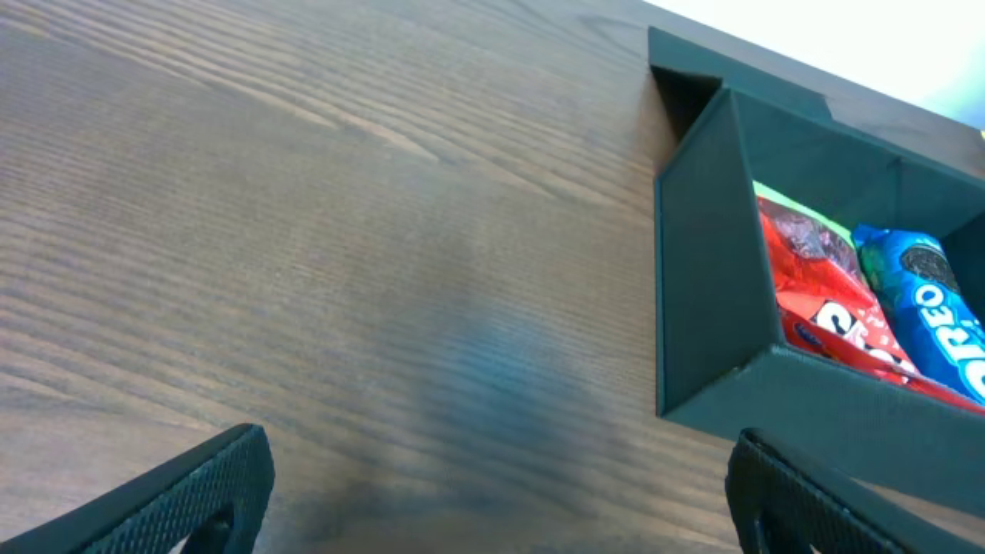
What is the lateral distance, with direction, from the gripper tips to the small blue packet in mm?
245 mm to the right

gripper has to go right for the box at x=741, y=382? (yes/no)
yes

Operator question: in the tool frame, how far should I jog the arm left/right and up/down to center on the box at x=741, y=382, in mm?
99 mm to the right, 54 mm down

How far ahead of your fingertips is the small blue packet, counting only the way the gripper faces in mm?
166 mm

